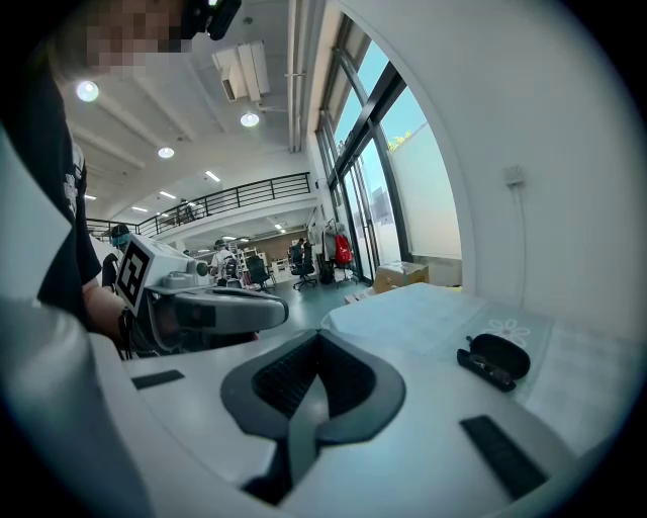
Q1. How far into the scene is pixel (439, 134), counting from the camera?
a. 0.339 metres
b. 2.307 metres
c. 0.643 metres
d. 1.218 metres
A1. c

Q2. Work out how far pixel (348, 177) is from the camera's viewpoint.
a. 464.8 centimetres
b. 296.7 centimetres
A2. b

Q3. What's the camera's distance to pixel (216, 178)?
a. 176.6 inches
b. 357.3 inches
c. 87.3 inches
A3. a

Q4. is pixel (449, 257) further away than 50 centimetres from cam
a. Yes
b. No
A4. a

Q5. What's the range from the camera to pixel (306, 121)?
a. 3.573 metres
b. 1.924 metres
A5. a

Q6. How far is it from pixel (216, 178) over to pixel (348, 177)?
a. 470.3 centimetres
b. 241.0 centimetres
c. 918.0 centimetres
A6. a

